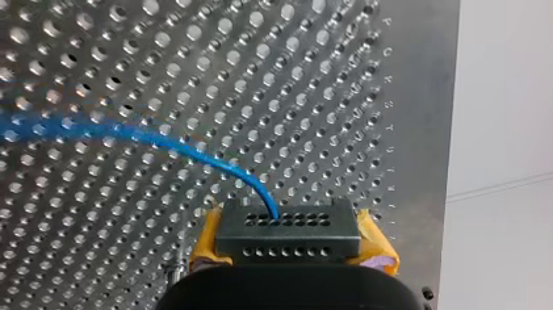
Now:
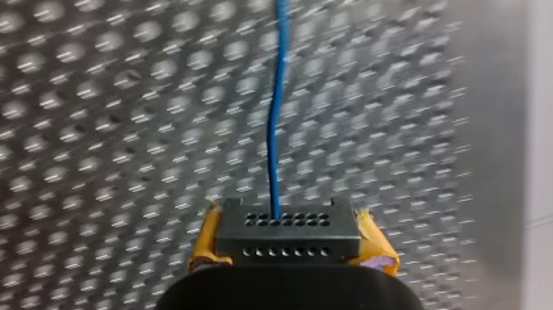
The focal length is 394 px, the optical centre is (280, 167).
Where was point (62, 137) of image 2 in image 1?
[27, 73]
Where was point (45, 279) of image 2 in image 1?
[19, 194]
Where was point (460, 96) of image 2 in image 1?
[383, 58]
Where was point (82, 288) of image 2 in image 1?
[51, 205]
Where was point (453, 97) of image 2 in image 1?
[377, 59]
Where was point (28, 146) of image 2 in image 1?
out of view
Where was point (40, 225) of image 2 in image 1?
[12, 148]
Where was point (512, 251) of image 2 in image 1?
[432, 199]
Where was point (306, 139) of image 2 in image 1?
[244, 89]
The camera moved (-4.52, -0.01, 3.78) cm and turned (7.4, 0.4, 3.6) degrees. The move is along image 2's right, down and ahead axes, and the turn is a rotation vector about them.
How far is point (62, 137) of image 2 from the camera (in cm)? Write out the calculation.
Same point in image 1: (27, 73)
Lens distortion: small
Without the rotation = (27, 73) rotated by (-7.4, -0.4, -3.6) degrees = (24, 141)
Shift in x = 24 - 62 = -38 px
Pixels from centre = 24 - 280 = -256 px
Depth = (focal length * move right - pixels from centre * move ahead) / shift = (394 * (-4.52) - (-256) * 3.78) / (-38) = (-1780.88 - (-967.68)) / (-38) = -813.2 / (-38) = 21.4 cm
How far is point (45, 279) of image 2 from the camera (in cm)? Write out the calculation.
Same point in image 1: (19, 194)
Lens distortion: small
Without the rotation = (19, 194) rotated by (-7.4, -0.4, -3.6) degrees = (14, 263)
Shift in x = 14 - 45 = -31 px
Pixels from centre = 14 - 280 = -266 px
Depth = (focal length * move right - pixels from centre * move ahead) / shift = (394 * (-4.52) - (-266) * 3.78) / (-31) = (-1780.88 - (-1005.48)) / (-31) = -775.4 / (-31) = 25.0 cm
